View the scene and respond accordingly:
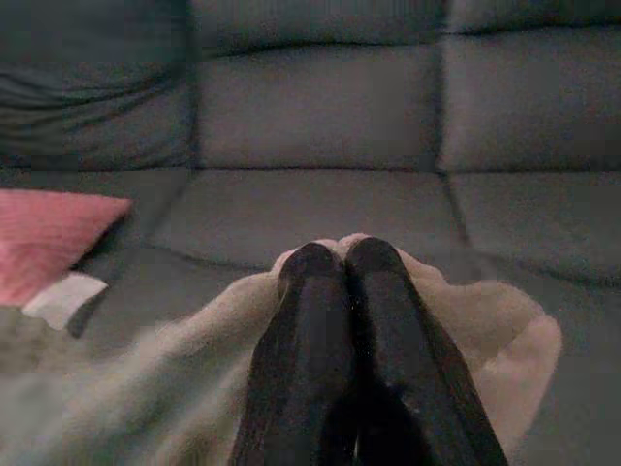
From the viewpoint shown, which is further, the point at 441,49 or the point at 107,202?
the point at 441,49

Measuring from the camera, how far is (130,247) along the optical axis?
0.645 meters

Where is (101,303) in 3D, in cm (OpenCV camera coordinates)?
(-28.6, 10.2, 53.3)

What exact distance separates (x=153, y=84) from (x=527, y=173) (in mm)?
802

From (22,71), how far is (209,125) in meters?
0.391

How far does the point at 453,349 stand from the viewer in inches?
2.55

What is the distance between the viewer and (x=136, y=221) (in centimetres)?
70.3

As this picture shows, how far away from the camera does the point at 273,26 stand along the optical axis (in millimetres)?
796

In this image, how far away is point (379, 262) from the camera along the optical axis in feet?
0.270

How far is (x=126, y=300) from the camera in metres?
0.535

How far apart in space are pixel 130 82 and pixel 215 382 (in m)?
0.897

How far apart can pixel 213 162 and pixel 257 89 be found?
7.31 inches

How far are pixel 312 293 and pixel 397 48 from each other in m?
0.847

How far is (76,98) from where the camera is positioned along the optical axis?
2.721 feet

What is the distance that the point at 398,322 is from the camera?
2.49 inches

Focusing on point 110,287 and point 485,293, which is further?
point 110,287

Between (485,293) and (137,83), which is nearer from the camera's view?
(485,293)

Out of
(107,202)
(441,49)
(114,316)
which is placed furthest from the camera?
(441,49)

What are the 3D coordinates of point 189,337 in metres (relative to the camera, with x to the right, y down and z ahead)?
(-0.028, 0.025, 0.091)

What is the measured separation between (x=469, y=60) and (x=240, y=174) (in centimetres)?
52.1

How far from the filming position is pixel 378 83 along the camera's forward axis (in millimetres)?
806

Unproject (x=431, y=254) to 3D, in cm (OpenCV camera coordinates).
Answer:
(17.9, 3.9, 58.4)

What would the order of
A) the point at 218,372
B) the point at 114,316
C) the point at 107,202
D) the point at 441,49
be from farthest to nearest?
the point at 441,49 > the point at 107,202 > the point at 114,316 > the point at 218,372
